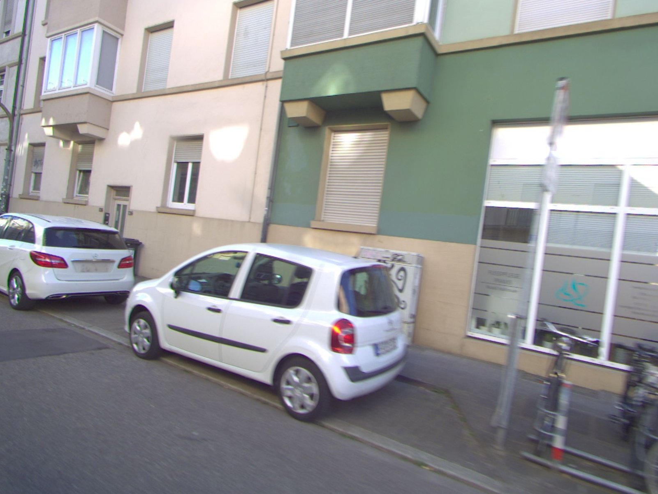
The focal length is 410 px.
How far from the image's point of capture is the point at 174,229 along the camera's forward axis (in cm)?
1121

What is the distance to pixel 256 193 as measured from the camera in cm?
972

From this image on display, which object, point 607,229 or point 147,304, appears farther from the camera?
point 607,229

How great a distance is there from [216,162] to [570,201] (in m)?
8.04

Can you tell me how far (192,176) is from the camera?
11534 millimetres

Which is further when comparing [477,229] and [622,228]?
[477,229]

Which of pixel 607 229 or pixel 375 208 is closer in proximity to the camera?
pixel 607 229

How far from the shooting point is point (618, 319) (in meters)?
5.81

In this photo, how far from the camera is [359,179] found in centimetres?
843

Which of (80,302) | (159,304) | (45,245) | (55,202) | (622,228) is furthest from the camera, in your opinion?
(55,202)

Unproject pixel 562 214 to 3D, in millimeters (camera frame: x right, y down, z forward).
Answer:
(3719, -501, 6344)

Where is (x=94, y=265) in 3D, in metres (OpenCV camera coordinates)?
(-4.10, 0.31, 7.25)

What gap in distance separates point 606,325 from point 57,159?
17353mm

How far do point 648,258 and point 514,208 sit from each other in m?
1.98

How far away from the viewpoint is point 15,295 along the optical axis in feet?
22.5

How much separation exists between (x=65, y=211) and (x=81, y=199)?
0.67m

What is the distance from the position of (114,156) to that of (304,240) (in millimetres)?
8061

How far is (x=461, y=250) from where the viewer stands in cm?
693

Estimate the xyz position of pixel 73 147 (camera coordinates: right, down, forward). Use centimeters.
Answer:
(-898, -335, 1471)

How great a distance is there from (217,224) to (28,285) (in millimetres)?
4325

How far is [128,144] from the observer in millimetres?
12792

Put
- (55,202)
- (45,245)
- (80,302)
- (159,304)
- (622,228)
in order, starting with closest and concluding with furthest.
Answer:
(159,304) < (622,228) < (45,245) < (80,302) < (55,202)

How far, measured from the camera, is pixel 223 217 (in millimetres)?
10282
